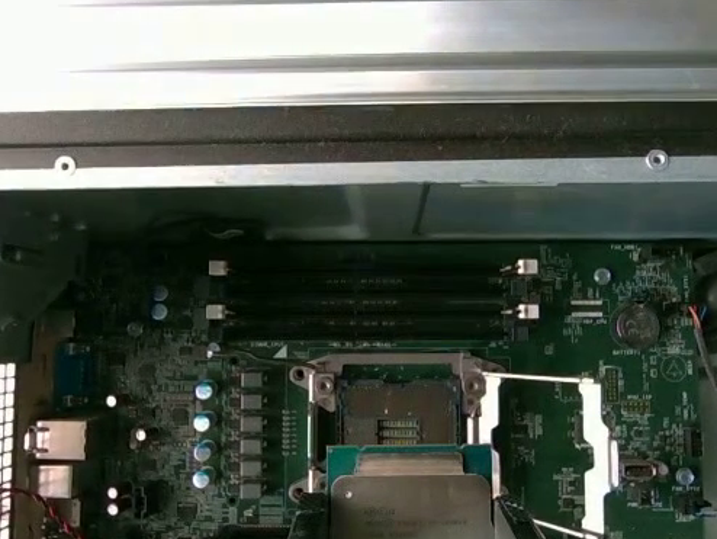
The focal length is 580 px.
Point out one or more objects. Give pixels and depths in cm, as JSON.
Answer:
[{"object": "cpu cover", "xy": [594, 493], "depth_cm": 21.5}]

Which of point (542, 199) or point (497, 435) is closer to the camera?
point (542, 199)

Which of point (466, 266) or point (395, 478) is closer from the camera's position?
point (395, 478)

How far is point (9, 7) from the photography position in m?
0.33

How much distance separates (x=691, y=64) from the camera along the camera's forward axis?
0.30 m

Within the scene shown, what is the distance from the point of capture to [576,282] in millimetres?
275

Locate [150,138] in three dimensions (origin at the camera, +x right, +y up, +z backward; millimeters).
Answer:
(-48, 30, -135)

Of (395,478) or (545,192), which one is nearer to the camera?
(395,478)

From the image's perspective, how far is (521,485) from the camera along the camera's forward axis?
266 millimetres

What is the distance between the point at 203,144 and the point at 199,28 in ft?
0.72

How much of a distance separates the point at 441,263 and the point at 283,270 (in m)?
0.08

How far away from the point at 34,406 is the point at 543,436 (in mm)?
233

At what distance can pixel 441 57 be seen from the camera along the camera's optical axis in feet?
1.02

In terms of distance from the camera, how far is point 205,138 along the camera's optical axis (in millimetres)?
134

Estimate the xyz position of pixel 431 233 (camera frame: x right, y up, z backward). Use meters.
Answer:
(0.034, 0.017, -0.269)

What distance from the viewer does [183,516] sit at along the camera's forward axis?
0.889ft

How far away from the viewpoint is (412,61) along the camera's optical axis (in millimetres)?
313

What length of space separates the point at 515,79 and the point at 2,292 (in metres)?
0.26
